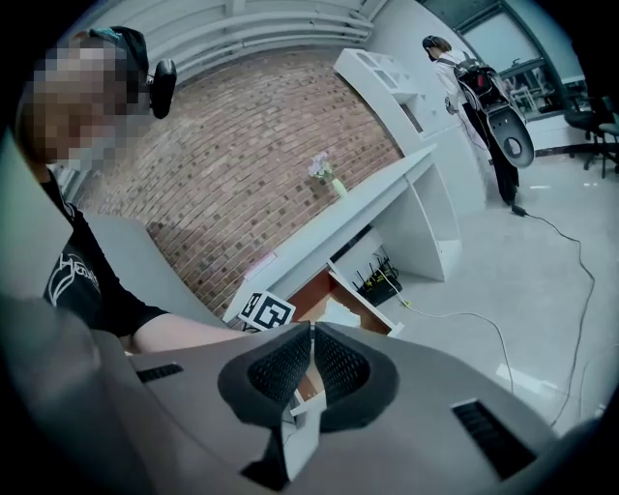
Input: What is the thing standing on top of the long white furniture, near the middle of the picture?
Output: A vase of flowers
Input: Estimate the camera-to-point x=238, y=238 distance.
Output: 96 cm
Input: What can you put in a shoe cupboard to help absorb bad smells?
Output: Baking soda
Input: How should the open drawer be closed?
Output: Push its front gently and evenly
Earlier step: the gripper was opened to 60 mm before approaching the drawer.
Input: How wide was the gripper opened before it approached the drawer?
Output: It was opened to 60 mm.
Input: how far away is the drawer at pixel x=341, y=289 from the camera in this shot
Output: 52 cm
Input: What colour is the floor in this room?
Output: The floor is a pale grey-white.
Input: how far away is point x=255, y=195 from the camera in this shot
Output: 97 cm
